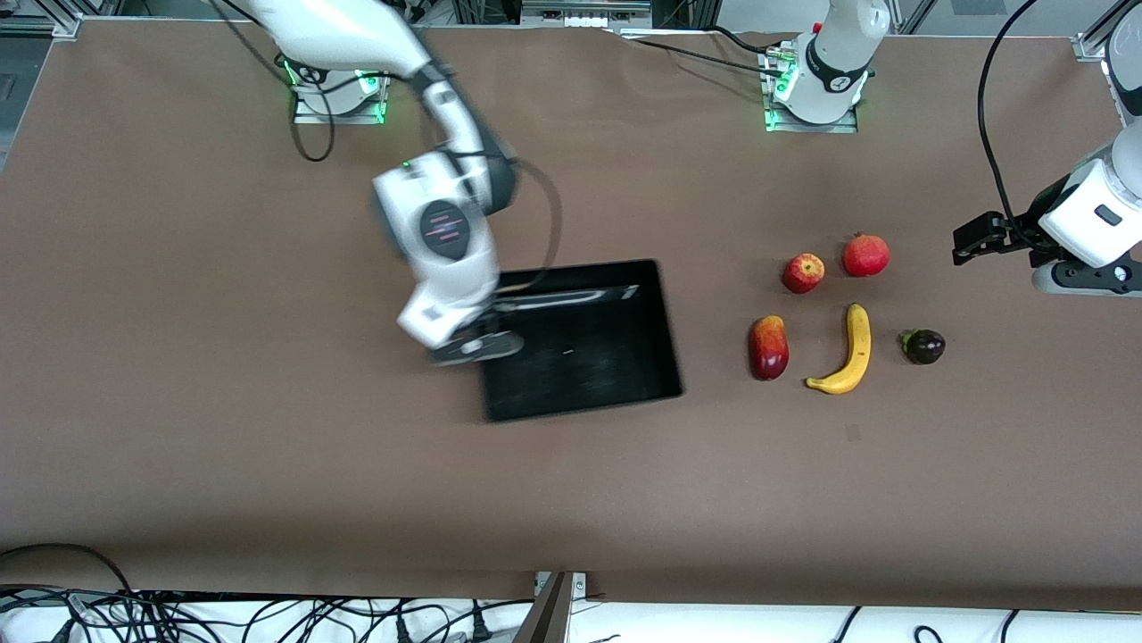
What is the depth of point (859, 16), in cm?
101.3
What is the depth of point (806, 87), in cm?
120.0
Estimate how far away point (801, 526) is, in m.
0.993
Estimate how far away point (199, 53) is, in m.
1.314
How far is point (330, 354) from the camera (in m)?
1.090
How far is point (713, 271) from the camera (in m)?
1.144
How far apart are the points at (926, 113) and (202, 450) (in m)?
1.591
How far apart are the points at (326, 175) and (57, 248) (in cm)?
54.2
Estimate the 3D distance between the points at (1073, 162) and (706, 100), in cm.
78.0
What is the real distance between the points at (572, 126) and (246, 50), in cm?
76.5
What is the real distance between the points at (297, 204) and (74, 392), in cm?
52.4
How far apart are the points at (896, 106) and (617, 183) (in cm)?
64.1
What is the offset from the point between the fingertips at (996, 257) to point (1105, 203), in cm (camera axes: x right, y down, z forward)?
-5.6, -2.4, -20.6
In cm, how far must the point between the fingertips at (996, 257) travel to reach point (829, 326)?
41.3
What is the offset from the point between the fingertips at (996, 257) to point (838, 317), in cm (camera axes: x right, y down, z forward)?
-0.3, 7.0, 41.0
